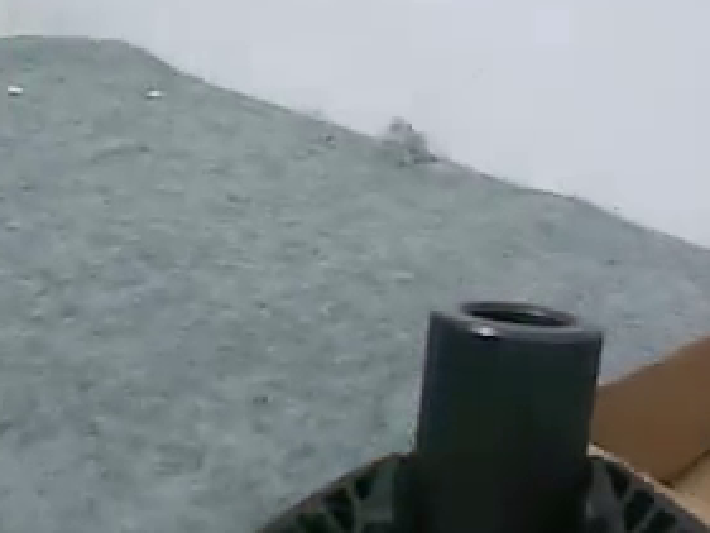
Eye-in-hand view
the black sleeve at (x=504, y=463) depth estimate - 12 cm
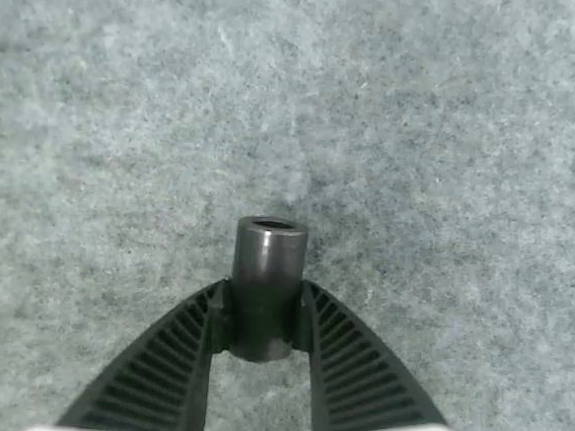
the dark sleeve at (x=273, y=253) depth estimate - 12 cm
